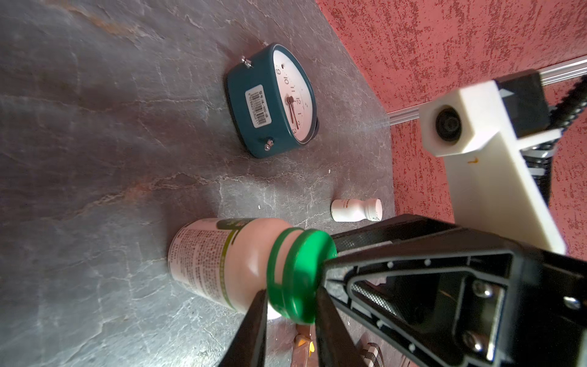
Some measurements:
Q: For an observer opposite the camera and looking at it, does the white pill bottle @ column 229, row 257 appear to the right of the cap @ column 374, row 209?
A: yes
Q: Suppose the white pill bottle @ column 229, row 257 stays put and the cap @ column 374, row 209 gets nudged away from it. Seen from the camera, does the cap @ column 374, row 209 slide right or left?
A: right
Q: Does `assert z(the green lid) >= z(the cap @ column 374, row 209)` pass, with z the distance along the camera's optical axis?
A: no
